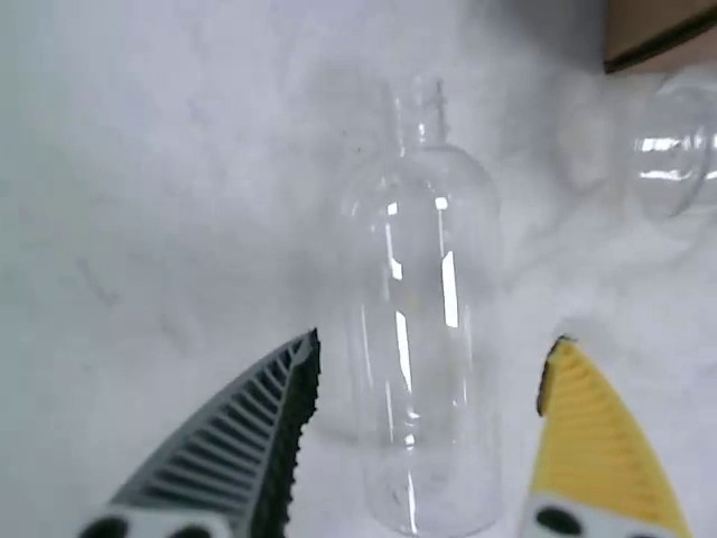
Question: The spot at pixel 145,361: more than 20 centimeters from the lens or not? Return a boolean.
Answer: false

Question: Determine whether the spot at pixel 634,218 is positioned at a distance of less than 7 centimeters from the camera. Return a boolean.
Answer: false

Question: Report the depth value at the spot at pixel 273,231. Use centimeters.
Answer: 15.4 centimeters

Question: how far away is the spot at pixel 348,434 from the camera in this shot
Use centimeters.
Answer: 16.4 centimeters

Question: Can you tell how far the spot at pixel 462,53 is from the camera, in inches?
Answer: 5.7 inches

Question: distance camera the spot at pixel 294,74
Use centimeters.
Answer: 14.6 centimeters

